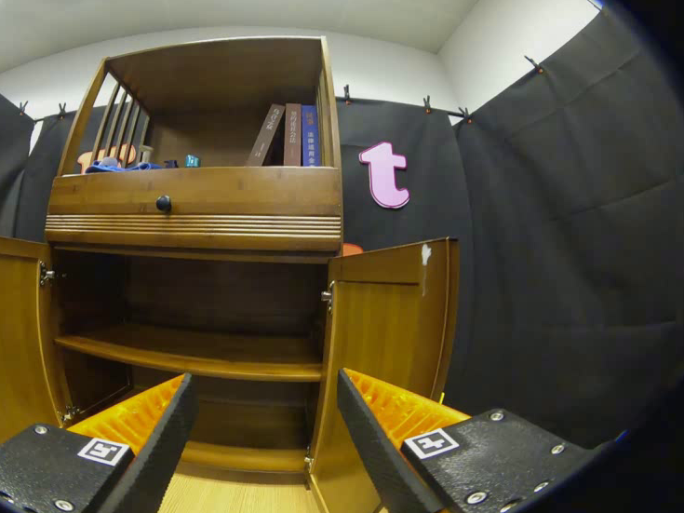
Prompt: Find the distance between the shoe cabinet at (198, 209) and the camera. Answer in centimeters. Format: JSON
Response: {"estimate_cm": 43.8}

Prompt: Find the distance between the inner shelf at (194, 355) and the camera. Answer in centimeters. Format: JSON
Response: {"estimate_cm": 52.6}

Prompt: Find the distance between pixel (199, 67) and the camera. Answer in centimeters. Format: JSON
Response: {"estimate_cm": 61.1}

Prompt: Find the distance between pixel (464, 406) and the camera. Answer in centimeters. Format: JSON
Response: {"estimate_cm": 99.6}

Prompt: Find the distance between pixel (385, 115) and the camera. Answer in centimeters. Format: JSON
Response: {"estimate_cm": 121.7}

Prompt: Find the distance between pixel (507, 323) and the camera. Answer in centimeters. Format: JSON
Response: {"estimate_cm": 96.0}

